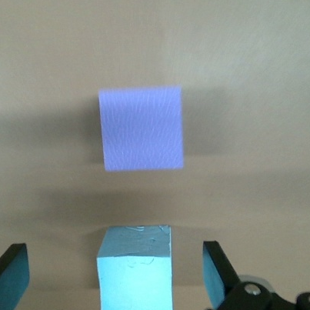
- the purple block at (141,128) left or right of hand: right
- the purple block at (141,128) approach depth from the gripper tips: 0.06 m
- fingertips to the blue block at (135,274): 0.08 m
